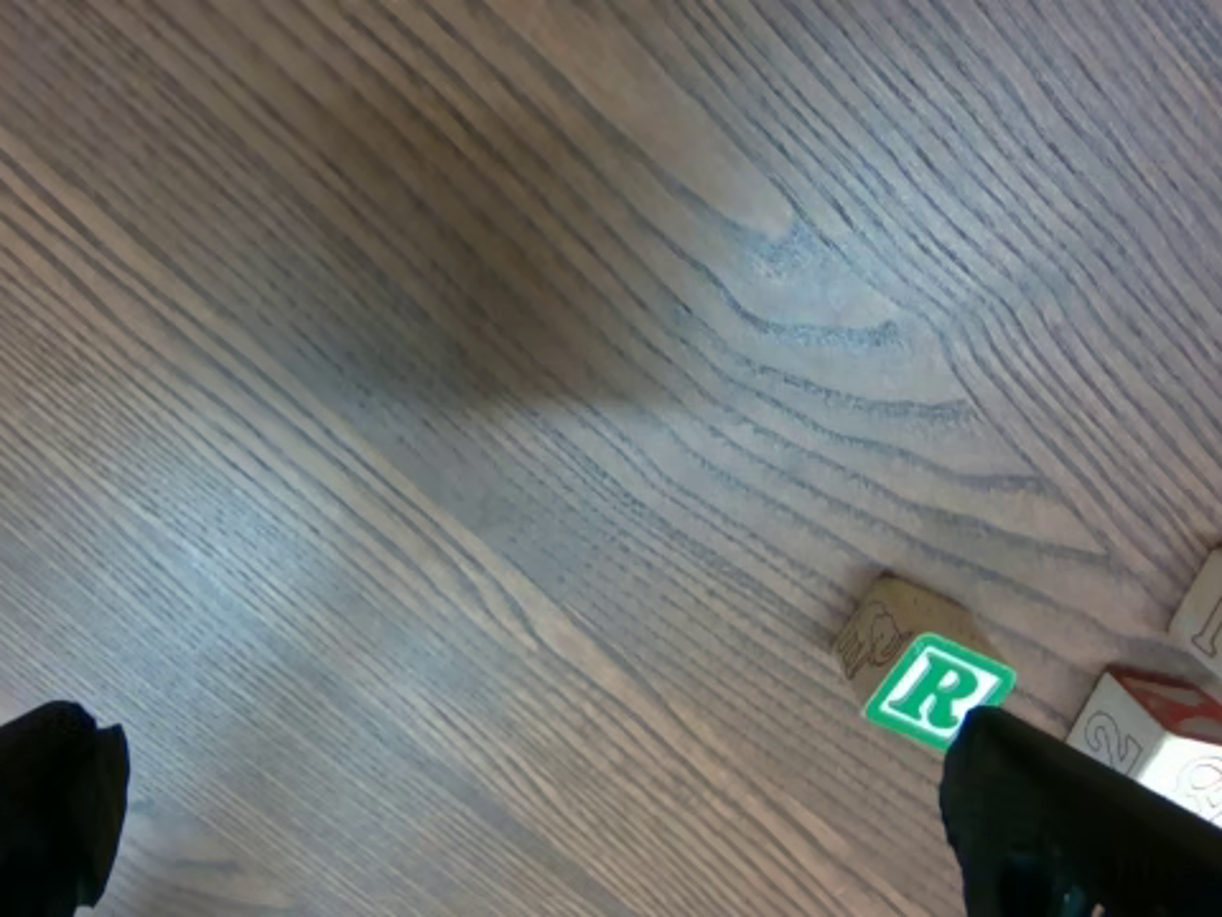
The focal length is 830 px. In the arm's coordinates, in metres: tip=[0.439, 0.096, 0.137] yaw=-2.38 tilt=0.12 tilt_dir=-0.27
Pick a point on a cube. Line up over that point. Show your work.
Cube: pixel (1154, 727)
Spot straight below the gripper: (535, 404)
Offset right in the image ≈ 0.171 m
Offset up in the image ≈ -0.077 m
Image right, in the arm's axes = (cos(yaw), sin(yaw)) = (cos(-2.38), sin(-2.38)) = (-0.724, -0.690)
Image up, in the arm's axes = (-sin(yaw), cos(yaw)) = (0.690, -0.724)
Move = offset right · image right + offset up · image up = 0.171 · (-0.724, -0.690) + (-0.077) · (0.690, -0.724) = (-0.177, -0.062) m
Target = tip + move = (0.439, 0.096) + (-0.177, -0.062) = (0.262, 0.034) m
Distance to move = √((-0.177)² + (-0.062)²) = 0.188 m
Lined up to begin with (within 0.02 m)? 0.188 ≥ 0.02, so no
